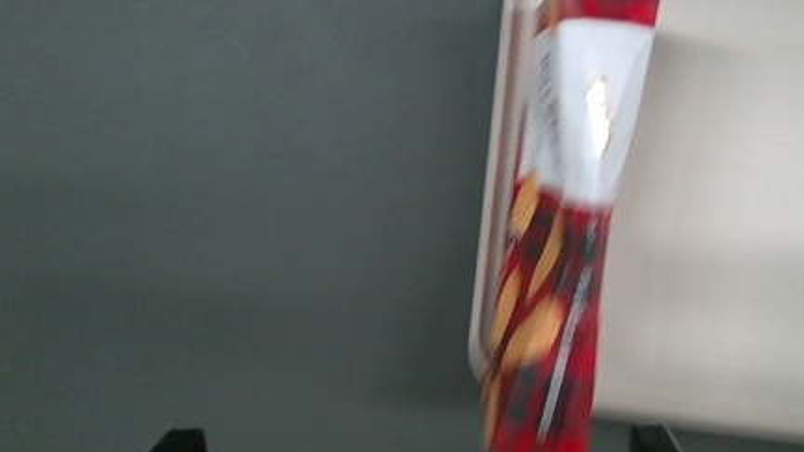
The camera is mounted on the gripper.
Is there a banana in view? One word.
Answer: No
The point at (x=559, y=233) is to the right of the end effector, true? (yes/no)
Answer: Yes.
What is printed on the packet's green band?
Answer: The packet's band is white, not green, and the dark print on it is too blurry to read.
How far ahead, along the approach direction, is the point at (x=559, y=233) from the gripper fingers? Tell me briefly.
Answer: Looks like 15.5 cm.
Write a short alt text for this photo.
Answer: A shiny, patterned packet lies over the edge of a pale tray on a dark grey surface.
